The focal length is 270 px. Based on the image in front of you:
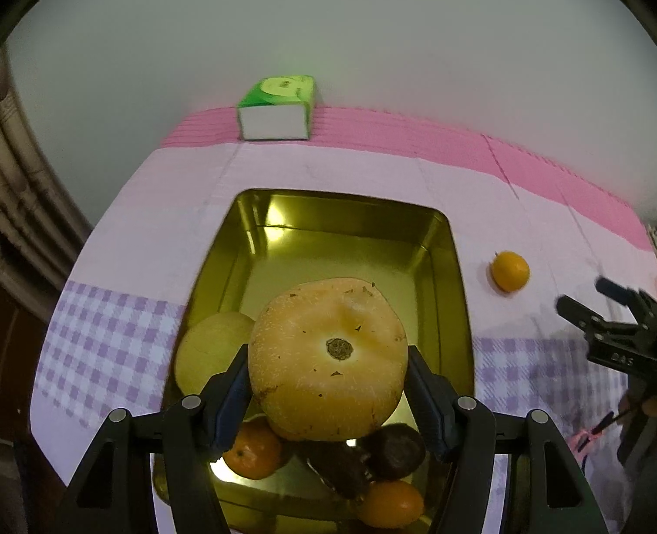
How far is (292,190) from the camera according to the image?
0.688 feet

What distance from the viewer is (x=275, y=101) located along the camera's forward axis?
0.294 metres

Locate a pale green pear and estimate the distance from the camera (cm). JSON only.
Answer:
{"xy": [209, 350], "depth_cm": 12.1}

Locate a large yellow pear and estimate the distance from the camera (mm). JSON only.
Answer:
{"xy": [327, 353], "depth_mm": 85}

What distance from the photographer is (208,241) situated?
238 millimetres

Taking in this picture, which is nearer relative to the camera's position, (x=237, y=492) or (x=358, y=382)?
(x=358, y=382)

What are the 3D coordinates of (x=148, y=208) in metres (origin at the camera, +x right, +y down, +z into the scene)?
(-0.216, -0.072, 0.264)

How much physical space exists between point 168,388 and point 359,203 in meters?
0.189

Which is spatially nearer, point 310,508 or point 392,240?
point 310,508

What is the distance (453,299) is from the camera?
6.90 inches

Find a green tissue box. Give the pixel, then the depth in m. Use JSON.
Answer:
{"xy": [277, 110], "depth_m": 0.303}

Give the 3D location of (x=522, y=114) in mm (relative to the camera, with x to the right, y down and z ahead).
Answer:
(361, -291, 342)

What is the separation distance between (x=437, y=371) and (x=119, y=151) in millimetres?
779

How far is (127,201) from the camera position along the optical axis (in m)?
0.271

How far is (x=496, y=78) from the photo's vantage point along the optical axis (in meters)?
0.305

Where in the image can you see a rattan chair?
(5,180)

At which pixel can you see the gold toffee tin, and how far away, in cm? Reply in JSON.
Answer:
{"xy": [340, 228], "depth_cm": 23.9}

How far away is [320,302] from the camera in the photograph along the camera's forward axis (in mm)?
95

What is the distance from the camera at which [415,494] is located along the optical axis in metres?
0.106

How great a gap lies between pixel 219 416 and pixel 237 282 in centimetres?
15.5

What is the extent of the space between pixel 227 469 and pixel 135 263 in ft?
0.687

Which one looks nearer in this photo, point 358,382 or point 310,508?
point 358,382
